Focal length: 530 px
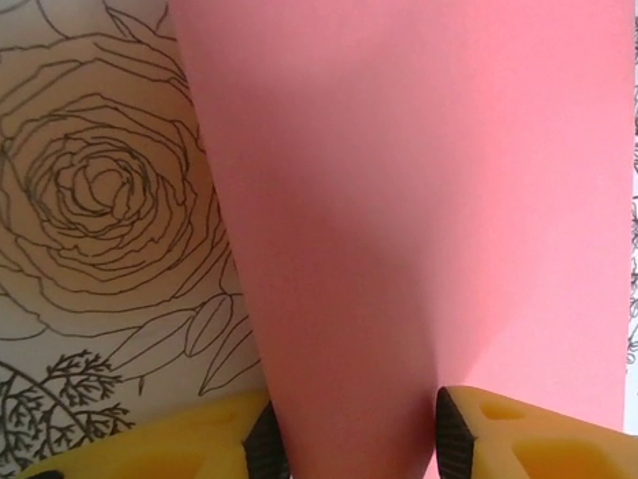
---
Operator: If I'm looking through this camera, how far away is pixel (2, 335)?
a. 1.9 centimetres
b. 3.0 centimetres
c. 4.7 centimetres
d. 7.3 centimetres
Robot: d. 7.3 centimetres
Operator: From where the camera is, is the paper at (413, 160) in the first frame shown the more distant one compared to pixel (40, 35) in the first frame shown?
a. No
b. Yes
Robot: b. Yes
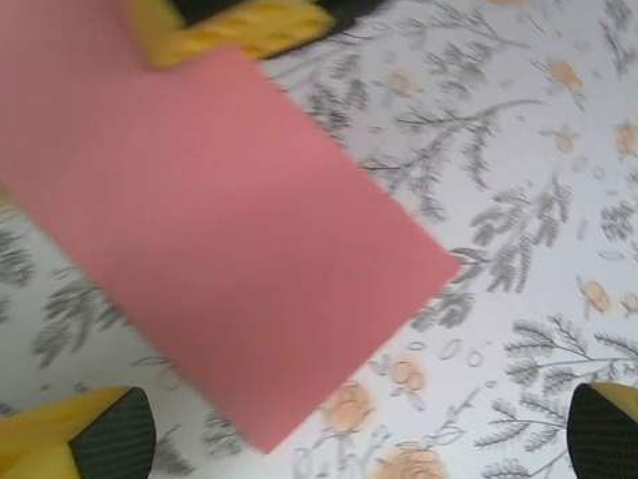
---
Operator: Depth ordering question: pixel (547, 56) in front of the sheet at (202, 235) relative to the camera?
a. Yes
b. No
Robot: b. No
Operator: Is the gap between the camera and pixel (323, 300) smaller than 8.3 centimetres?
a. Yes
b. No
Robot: b. No
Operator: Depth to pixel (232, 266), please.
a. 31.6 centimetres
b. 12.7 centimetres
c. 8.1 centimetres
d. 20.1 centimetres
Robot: d. 20.1 centimetres
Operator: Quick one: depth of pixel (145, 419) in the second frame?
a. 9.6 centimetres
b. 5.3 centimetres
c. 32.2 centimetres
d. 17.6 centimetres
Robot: a. 9.6 centimetres
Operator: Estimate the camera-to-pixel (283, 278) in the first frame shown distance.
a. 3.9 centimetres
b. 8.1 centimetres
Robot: b. 8.1 centimetres
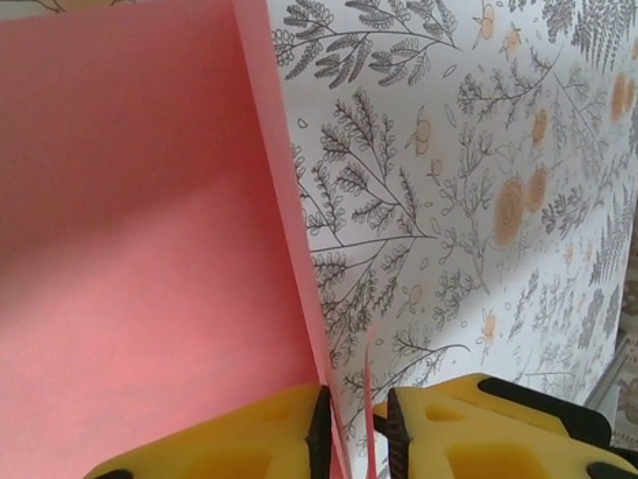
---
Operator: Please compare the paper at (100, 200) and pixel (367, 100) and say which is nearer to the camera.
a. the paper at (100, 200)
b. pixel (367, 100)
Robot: a. the paper at (100, 200)
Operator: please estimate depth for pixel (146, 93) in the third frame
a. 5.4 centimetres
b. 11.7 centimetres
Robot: b. 11.7 centimetres
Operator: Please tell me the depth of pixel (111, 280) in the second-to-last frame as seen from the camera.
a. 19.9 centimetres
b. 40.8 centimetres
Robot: a. 19.9 centimetres
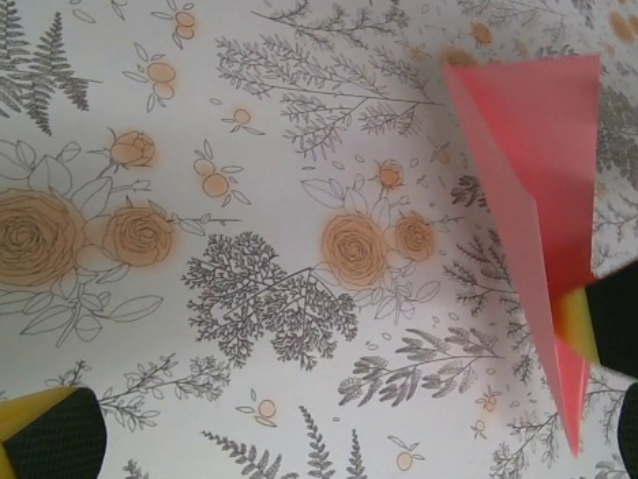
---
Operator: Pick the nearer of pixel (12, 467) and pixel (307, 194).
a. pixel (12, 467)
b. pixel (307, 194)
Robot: a. pixel (12, 467)
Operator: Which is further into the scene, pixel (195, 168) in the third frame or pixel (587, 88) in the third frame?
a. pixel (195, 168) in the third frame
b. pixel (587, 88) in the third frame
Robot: b. pixel (587, 88) in the third frame
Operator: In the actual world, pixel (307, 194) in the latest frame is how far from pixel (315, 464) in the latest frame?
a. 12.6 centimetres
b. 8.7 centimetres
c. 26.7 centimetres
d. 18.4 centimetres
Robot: a. 12.6 centimetres
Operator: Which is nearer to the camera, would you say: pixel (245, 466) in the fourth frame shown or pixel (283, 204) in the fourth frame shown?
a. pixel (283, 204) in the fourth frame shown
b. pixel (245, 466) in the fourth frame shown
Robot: b. pixel (245, 466) in the fourth frame shown
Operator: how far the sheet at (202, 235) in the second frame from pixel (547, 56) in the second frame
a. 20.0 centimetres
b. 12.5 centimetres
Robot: a. 20.0 centimetres
